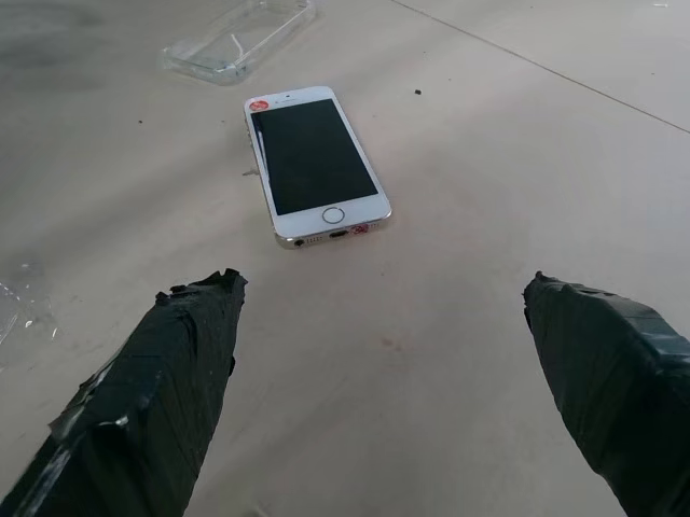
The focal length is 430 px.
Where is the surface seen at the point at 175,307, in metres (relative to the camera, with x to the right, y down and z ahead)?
(-0.030, 0.009, 0.077)

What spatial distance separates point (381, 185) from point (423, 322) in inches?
3.09

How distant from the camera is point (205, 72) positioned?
29.8cm

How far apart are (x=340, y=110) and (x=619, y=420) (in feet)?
0.742

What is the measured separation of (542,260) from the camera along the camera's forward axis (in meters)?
0.181

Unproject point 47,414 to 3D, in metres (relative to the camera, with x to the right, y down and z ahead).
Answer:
(-0.107, 0.058, 0.154)

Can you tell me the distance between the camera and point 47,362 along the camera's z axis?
0.168m

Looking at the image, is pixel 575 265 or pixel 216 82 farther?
pixel 216 82

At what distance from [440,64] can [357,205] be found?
5.73 inches

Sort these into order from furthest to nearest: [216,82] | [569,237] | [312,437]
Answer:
[216,82] → [569,237] → [312,437]

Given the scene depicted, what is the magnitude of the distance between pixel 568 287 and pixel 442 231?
4.50 inches

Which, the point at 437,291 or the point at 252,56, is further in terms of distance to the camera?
the point at 252,56

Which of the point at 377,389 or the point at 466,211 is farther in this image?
the point at 466,211

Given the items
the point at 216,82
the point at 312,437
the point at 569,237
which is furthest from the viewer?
the point at 216,82

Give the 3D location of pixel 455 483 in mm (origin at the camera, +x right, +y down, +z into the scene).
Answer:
(35, 69, 129)

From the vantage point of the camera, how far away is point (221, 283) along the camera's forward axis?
9.5cm

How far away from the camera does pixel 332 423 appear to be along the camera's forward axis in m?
0.144

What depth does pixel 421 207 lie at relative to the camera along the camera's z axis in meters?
0.208

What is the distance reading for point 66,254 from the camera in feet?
0.664

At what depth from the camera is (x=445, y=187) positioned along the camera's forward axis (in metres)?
0.215

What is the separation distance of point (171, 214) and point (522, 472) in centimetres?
18.7

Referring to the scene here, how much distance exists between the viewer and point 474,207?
8.07 inches

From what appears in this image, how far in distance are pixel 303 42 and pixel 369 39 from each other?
4.9 cm
